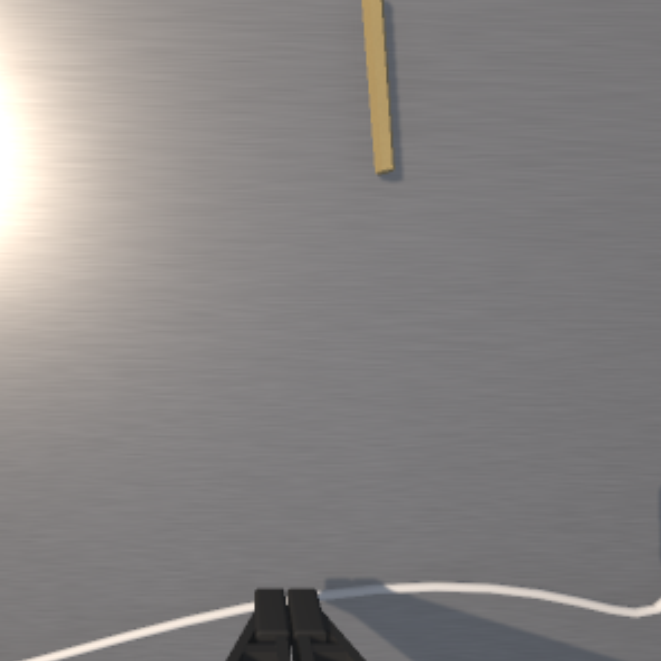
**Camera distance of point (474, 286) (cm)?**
About 14.0cm.

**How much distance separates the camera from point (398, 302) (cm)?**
Close to 13.6cm.

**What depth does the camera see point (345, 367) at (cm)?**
It's 13.4cm away.

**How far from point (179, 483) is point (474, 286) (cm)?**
About 9.6cm, straight-line.

